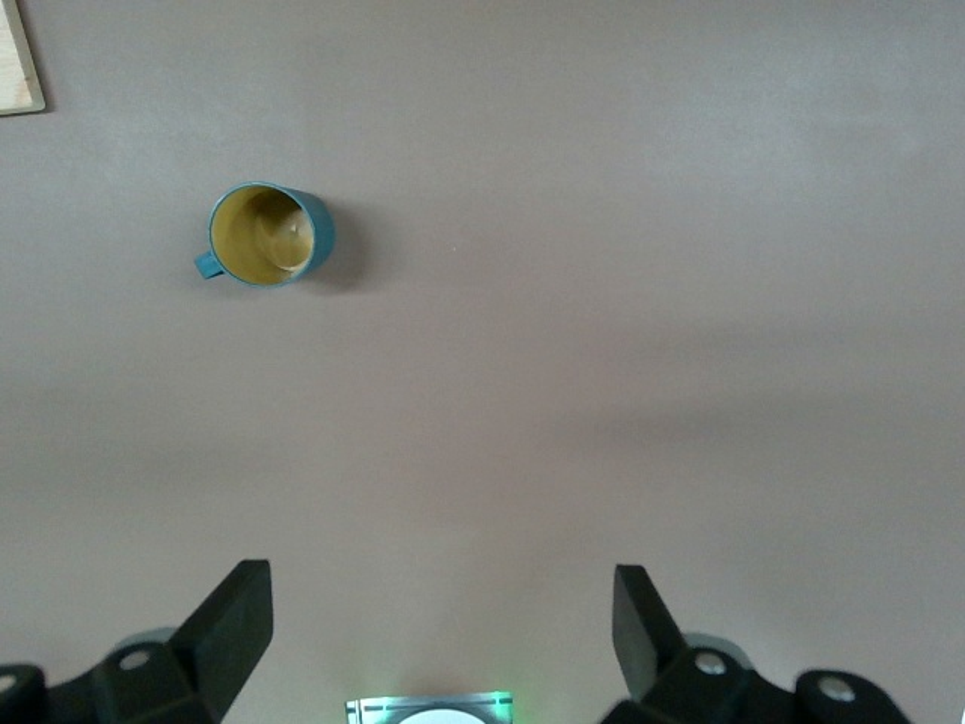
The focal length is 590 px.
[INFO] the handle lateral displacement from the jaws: 212mm left
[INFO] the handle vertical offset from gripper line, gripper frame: 105mm up
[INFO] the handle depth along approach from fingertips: 321mm
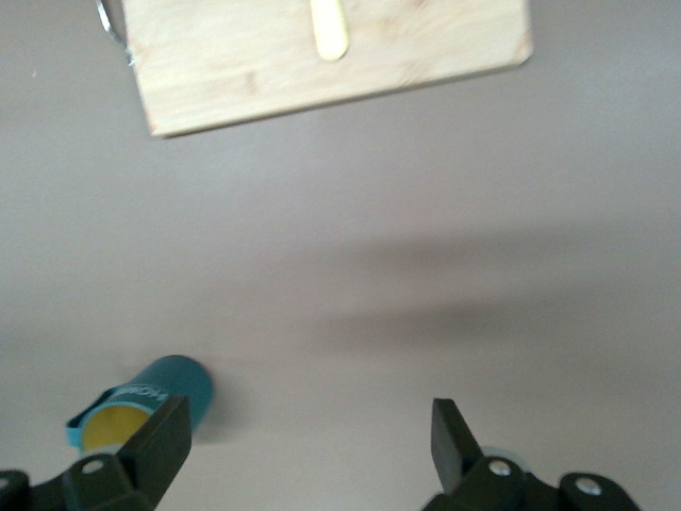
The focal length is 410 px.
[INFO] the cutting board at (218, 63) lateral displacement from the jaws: 94mm left
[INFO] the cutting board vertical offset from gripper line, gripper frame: 203mm up
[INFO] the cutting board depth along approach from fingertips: 214mm
